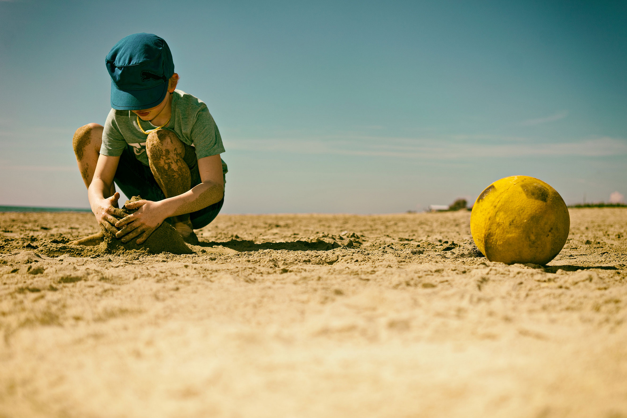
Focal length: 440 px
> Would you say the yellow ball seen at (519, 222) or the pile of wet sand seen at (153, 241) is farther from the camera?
pile of wet sand
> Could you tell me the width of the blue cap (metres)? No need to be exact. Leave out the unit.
0.2
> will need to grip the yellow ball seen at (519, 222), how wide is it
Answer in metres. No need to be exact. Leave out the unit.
0.2
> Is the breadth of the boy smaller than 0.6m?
yes
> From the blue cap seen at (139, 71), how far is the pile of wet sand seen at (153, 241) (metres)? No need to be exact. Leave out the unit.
0.5
